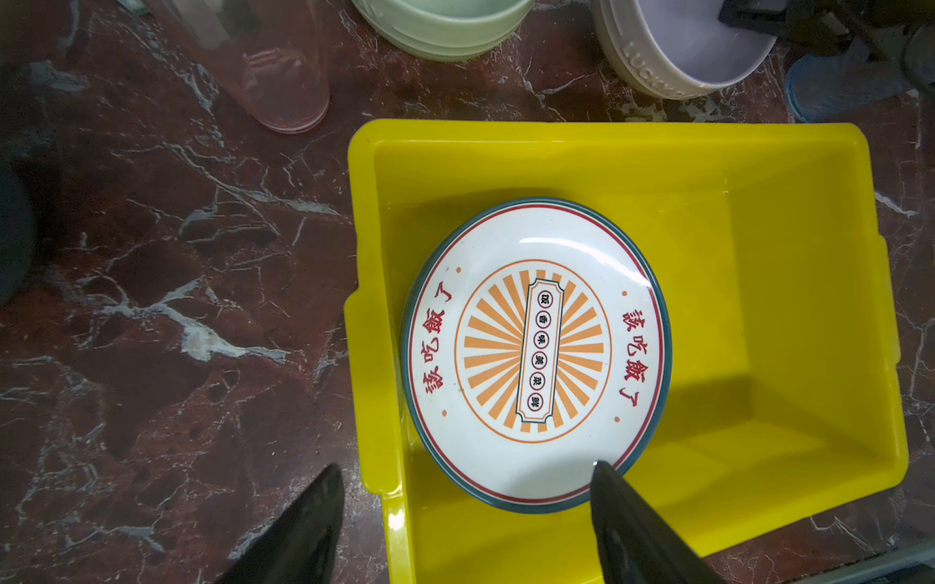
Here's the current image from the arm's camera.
### whats the distance gripper tips -> the yellow plastic bin at pixel 745,208
36.9 cm

### My fingers need to get to the pinkish tumbler at pixel 254,41. Left or right, up or down, forward or back, by how much each?
9.6 cm to the left, 11.6 cm up and 12.3 cm forward

